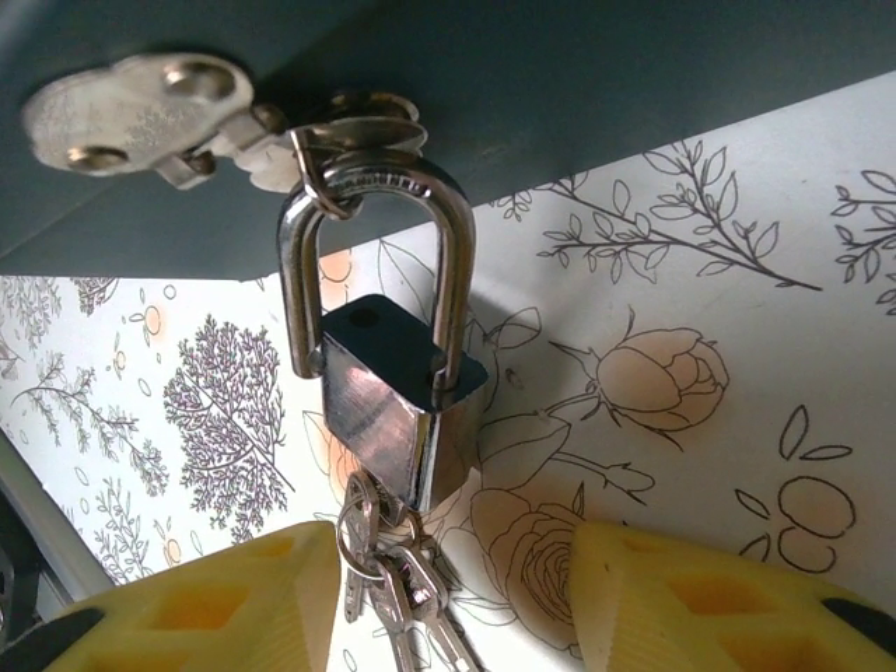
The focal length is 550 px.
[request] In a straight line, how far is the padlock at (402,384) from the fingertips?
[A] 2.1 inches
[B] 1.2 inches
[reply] [B] 1.2 inches
